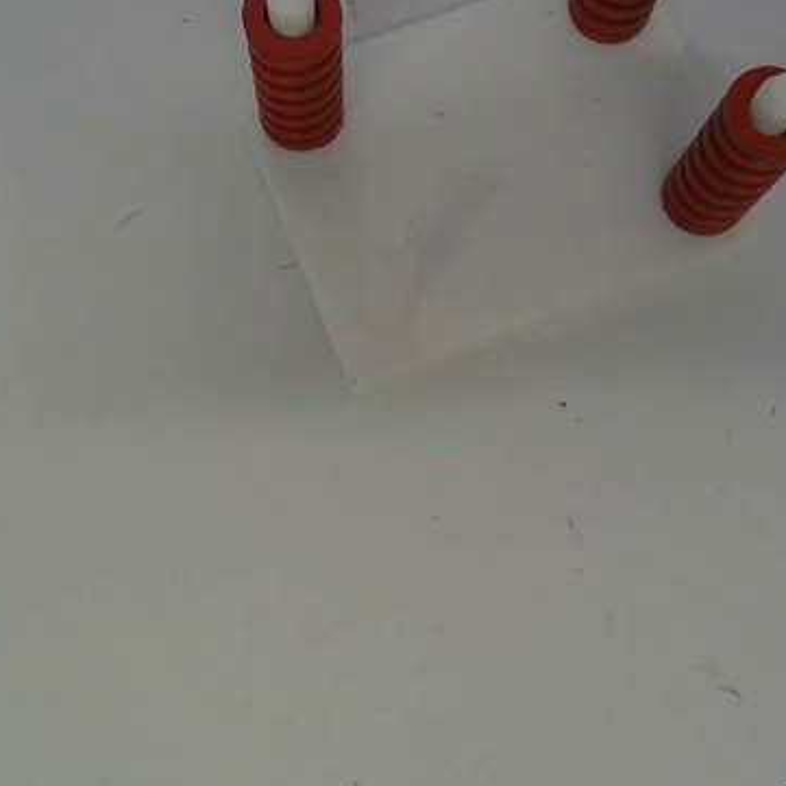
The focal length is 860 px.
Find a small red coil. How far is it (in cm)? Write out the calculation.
Position in the image: (732, 162)
Endpoints: (707, 118), (775, 184)
Size in pixels = √((775 - 707)² + (184 - 118)²) = 95 px
Real size ≈ 2.9 cm
Distance = focal length × real size / size in pixels = 860 × 2.9 / 95 = 26.3 cm
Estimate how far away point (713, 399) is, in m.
0.305
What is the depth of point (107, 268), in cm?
30.7
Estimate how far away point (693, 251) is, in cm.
30.2
